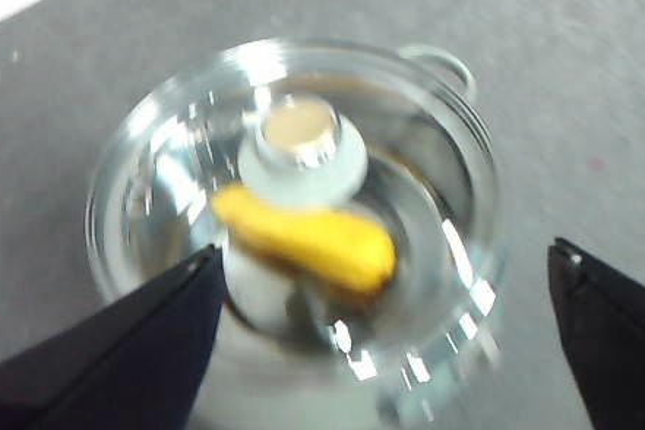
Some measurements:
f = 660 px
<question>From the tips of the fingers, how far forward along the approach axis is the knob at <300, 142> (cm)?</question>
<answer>About 20.3 cm</answer>
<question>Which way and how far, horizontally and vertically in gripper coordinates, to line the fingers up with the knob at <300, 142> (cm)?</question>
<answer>4.4 cm left, 5.4 cm down</answer>
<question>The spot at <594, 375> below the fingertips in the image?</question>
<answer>Yes</answer>
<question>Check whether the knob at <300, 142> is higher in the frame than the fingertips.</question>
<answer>Yes</answer>
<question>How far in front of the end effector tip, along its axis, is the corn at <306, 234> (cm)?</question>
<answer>About 26.1 cm</answer>
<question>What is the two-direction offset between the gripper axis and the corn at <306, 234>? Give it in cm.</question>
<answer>5.2 cm left, 14.1 cm down</answer>
